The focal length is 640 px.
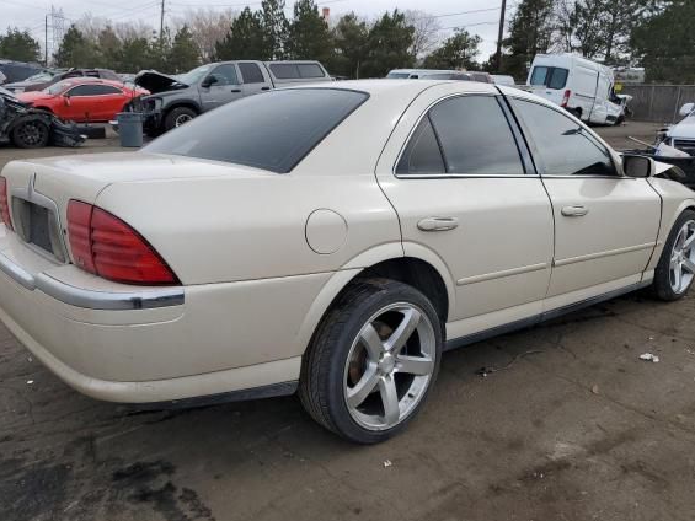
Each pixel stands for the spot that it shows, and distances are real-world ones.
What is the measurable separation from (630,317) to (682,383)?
107cm

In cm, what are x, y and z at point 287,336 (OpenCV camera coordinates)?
(-23, 29, 248)

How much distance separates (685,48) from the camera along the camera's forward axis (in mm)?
41640

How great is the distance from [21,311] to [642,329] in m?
3.78

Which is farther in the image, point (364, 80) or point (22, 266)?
point (364, 80)

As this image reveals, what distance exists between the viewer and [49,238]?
8.45 ft

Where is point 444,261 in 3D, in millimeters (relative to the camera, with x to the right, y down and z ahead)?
(450, 3, 2962)

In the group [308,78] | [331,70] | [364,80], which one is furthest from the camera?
[331,70]

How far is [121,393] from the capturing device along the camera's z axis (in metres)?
2.25

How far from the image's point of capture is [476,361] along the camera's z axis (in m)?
3.82

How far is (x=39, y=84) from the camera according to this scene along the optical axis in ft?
80.3

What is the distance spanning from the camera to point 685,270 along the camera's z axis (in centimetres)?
500

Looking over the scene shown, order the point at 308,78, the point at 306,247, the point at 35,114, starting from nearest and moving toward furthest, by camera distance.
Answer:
the point at 306,247, the point at 35,114, the point at 308,78

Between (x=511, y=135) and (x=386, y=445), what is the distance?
5.81ft

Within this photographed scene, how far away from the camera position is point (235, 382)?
2.41 m

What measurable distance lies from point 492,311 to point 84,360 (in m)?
1.99

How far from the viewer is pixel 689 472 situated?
2.72m

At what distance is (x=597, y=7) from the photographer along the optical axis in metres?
45.3

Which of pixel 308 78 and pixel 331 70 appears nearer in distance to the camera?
pixel 308 78

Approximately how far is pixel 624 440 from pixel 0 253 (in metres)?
2.95

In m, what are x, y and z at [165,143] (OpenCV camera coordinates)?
(-0.97, -0.62, 3.41)

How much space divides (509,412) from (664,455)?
0.71 meters

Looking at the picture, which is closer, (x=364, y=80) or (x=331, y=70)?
(x=364, y=80)
